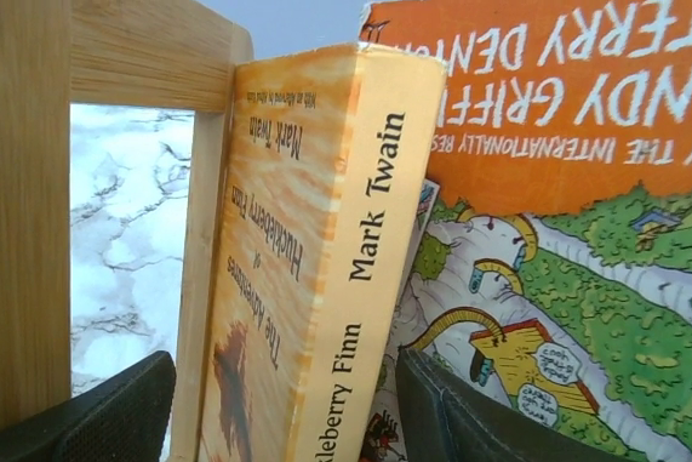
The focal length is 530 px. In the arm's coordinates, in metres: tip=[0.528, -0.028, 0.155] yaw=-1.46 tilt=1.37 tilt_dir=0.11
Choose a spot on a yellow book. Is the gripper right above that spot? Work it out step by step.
Yellow book: pixel (336, 104)
Where the gripper would land: (284, 361)
Error right in the picture ≈ 0.012 m
Error up in the picture ≈ 0.024 m
Picture right, in the arm's axes = (cos(yaw), sin(yaw)) = (cos(-1.46), sin(-1.46)) = (0.111, -0.994)
Picture up, in the arm's axes = (-sin(yaw), cos(yaw)) = (0.994, 0.111)
Move = error right * picture right + error up * picture up = 0.012 * (0.111, -0.994) + 0.024 * (0.994, 0.111) = (0.025, -0.009) m
Target = tip + move = (0.528, -0.028) + (0.025, -0.009) = (0.553, -0.037) m
Distance to move = sqrt(0.025^2 + (-0.009)^2) = 0.027 m
Lined up (within 0.02 m)? 0.027 >= 0.02, so no
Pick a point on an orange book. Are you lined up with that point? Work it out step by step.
Orange book: pixel (613, 278)
Where the gripper would land: (284, 361)
Error right in the picture ≈ 0.064 m
Error up in the picture ≈ -0.006 m, after correcting for the viewing angle (in raw pixels, the point is above the landing spot)
Picture right, in the arm's axes = (cos(yaw), sin(yaw)) = (cos(-1.46), sin(-1.46)) = (0.111, -0.994)
Picture up, in the arm's axes = (-sin(yaw), cos(yaw)) = (0.994, 0.111)
Move = error right * picture right + error up * picture up = 0.064 * (0.111, -0.994) + (-0.006) * (0.994, 0.111) = (0.001, -0.064) m
Target = tip + move = (0.528, -0.028) + (0.001, -0.064) = (0.529, -0.092) m
Distance to move = sqrt(0.001^2 + (-0.064)^2) = 0.064 m
Lined up (within 0.02 m)? 0.064 >= 0.02, so no
